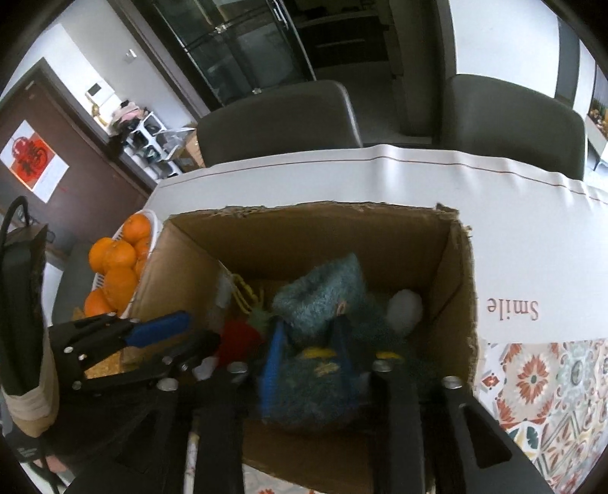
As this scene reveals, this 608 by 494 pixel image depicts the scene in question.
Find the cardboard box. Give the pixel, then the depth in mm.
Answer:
[452, 274], 117 mm

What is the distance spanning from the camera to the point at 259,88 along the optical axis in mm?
1103

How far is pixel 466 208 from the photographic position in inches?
10.10

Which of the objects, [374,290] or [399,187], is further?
[399,187]

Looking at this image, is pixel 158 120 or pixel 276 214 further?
pixel 158 120

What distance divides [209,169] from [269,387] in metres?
0.553

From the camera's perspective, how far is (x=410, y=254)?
0.154m

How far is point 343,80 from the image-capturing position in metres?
1.919

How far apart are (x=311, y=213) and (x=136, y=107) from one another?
189.2cm

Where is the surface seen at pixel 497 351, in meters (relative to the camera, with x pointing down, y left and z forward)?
(0.096, -0.203, 0.175)

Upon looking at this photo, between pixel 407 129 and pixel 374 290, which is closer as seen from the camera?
pixel 374 290

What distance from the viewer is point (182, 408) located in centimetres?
6.1

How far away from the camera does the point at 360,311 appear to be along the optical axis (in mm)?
140

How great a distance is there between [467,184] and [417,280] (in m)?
0.206

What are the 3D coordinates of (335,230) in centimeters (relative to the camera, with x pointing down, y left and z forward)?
(-2.1, -1.8, 15.3)

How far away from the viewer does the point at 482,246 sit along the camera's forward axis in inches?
9.01

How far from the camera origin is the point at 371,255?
0.170 meters

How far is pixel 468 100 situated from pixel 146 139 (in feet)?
5.879

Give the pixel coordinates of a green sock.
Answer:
[315,304]
